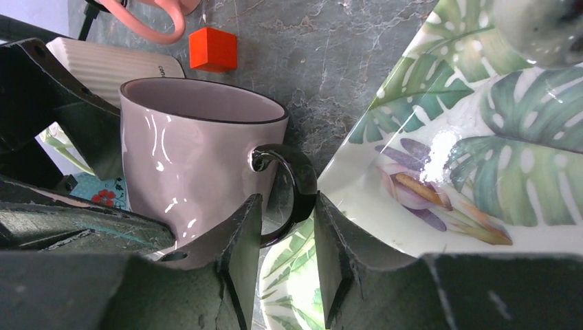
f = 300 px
Cropping slivers off the image's upper edge, which object is lost sooner, the wooden block near [211, 42] or the mauve ceramic mug near [203, 127]?
Answer:
the wooden block
Turn the image a quarter turn counterclockwise. Which of the mauve ceramic mug near [203, 127] or the pink mug near [142, 29] would then be further right?
Answer:
the mauve ceramic mug
If an ultrasonic sensor beside the lens pinged both, which echo would return last: the pink mug near [142, 29] or the mauve ceramic mug near [203, 127]?
Answer:
the pink mug
Is it true that the pink mug near [142, 29] is closer to the camera than the mauve ceramic mug near [203, 127]?
Answer:
no
